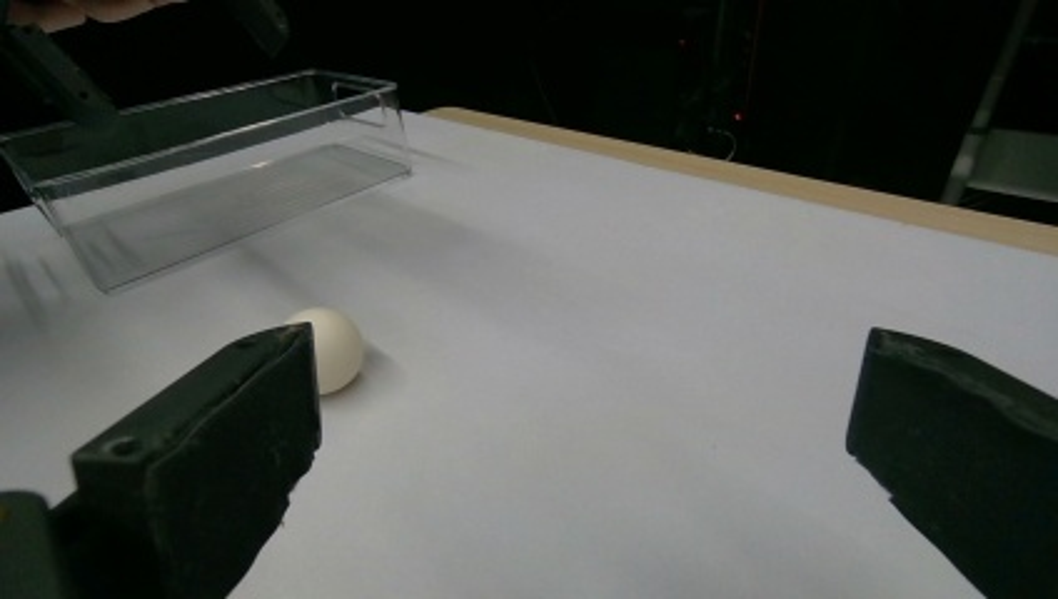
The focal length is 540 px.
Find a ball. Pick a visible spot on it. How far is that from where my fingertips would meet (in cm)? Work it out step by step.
Where the fingertips would meet: at (571, 330), depth ≈ 11.2 cm
Ball: at (328, 350), depth ≈ 23.8 cm
Ahead = object depth - fingertip depth = 23.8 - 11.2 = 12.6 cm
Right of the fingertips ≈ -9.7 cm
Down from the fingertips ≈ 1.6 cm
Total distance = √(ahead² + right² + down²) = √(12.6² + (-9.7)² + 1.6²) = 16.0 cm
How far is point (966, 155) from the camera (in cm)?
131.5
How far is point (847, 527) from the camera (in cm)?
18.1
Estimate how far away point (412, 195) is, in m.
0.452
